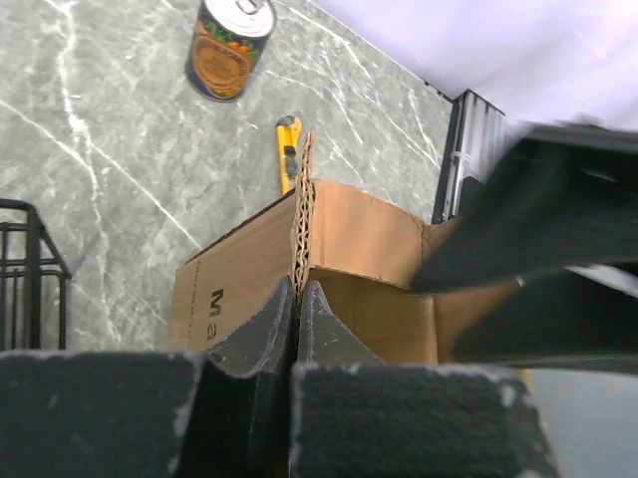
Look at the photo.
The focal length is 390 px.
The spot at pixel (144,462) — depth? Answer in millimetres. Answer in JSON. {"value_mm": 29}
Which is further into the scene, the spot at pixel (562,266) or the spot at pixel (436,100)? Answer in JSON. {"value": "spot at pixel (436,100)"}
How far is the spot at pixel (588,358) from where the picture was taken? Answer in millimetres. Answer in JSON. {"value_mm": 146}
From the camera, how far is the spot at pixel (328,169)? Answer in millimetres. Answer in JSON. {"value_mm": 505}
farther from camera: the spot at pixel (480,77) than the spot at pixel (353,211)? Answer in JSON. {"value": true}
